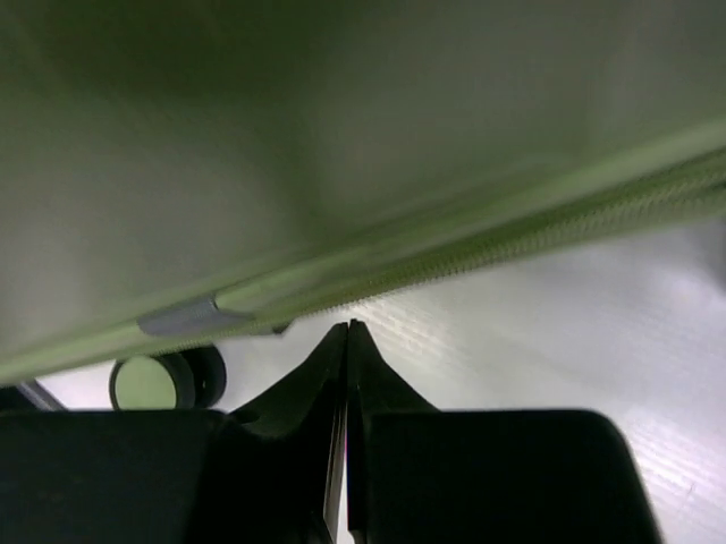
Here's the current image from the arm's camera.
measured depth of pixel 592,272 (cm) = 20.9
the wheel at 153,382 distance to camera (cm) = 26.6
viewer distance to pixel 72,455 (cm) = 3.1
